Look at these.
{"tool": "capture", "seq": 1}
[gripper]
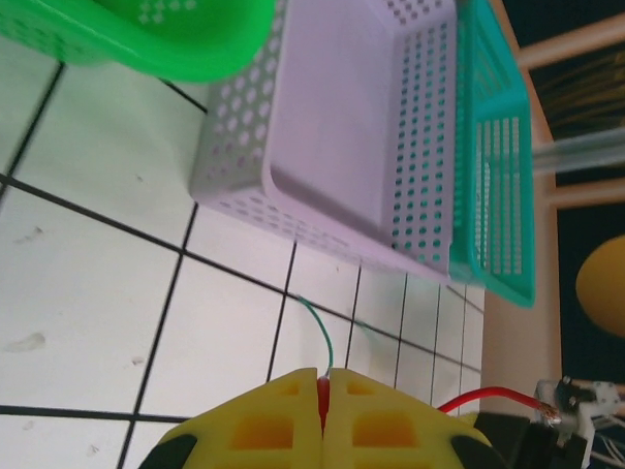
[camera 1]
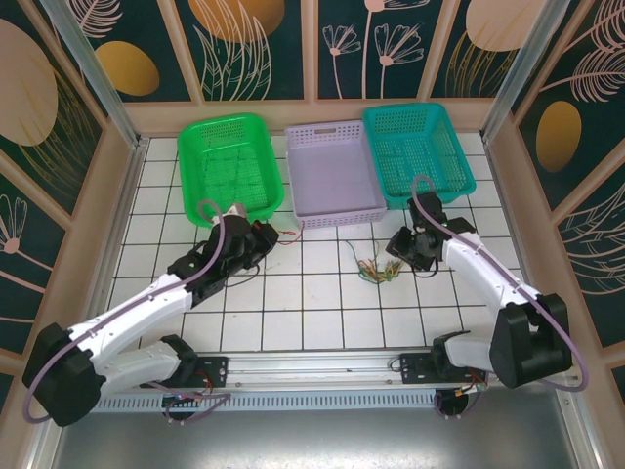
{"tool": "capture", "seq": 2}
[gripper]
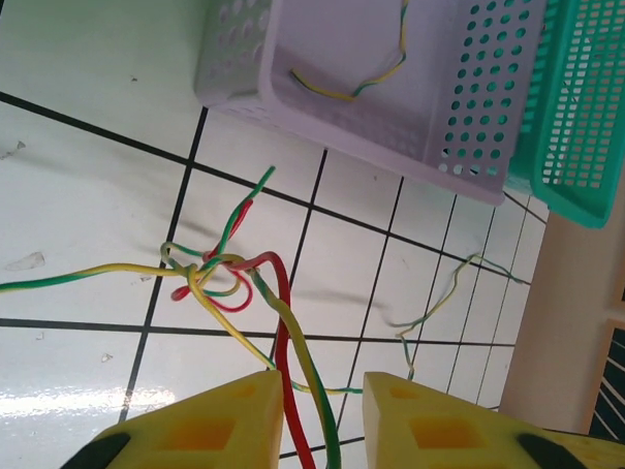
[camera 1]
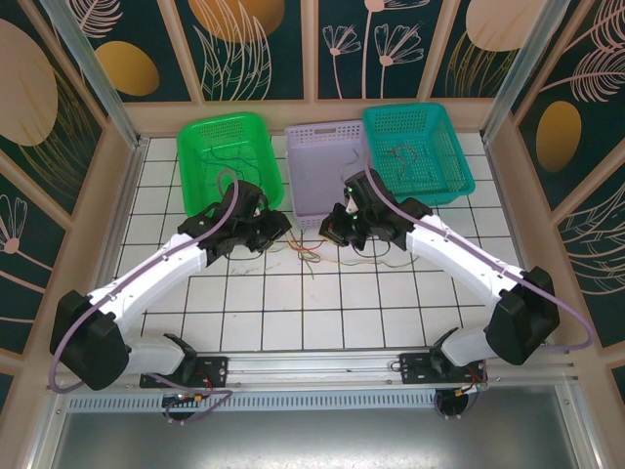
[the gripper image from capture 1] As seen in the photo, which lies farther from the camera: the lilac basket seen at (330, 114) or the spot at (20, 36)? the lilac basket seen at (330, 114)
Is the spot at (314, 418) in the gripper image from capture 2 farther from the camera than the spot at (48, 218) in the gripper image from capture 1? yes
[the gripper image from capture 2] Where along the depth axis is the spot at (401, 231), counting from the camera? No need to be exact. 388 millimeters
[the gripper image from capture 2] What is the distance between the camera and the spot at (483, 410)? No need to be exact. 71 millimeters
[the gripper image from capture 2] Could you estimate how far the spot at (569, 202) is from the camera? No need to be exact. 377 millimeters
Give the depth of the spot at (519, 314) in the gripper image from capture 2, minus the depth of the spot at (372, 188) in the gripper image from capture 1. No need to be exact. 184 millimeters
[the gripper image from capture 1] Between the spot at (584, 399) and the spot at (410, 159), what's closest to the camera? the spot at (584, 399)
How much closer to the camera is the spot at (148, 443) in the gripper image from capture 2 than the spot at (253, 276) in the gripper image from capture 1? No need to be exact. 246 millimeters
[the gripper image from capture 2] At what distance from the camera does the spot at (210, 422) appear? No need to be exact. 71 millimeters
